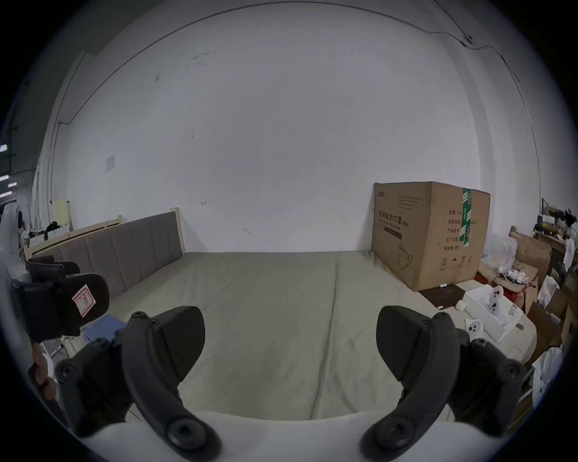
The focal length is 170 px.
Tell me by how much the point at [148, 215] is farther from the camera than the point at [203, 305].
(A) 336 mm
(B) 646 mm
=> B
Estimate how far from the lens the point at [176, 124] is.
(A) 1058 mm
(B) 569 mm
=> A
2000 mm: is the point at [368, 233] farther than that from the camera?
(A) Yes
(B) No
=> B
